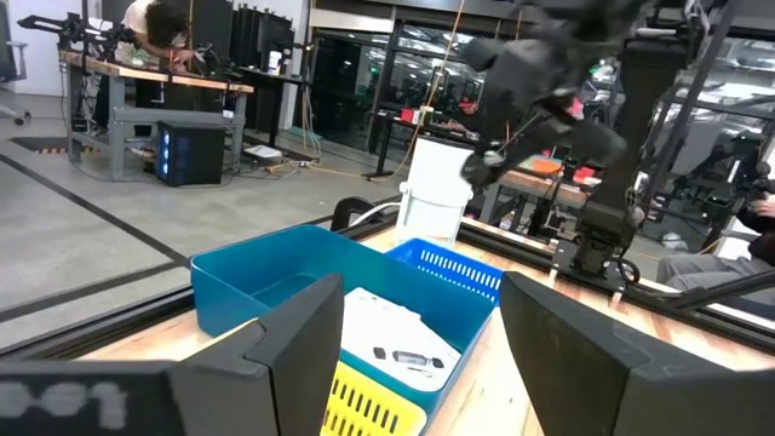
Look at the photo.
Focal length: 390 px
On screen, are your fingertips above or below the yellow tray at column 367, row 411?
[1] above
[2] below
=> 1
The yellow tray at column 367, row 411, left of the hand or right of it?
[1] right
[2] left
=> 2
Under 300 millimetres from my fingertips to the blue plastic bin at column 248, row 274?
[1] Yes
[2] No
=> 2
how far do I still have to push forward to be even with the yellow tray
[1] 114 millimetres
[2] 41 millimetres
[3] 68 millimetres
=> 1
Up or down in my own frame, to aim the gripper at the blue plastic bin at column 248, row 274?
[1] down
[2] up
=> 1
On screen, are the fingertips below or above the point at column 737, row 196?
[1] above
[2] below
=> 2
